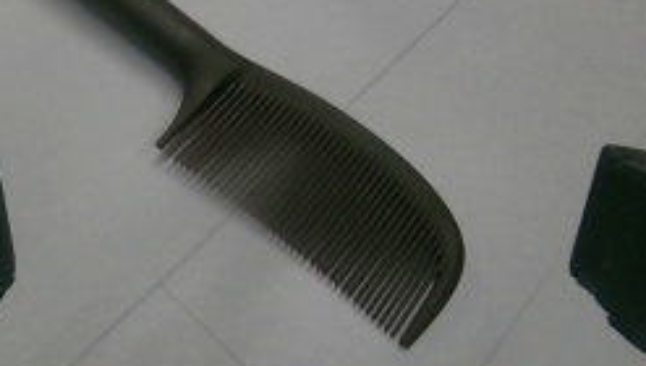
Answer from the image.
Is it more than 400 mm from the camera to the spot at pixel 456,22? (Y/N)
N
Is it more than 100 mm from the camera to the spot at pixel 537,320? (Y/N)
Y
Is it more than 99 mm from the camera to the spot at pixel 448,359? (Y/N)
Y
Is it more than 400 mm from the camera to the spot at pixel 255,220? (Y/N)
N
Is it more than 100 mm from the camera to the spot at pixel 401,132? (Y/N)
Y
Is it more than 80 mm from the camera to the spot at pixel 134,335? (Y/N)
Y
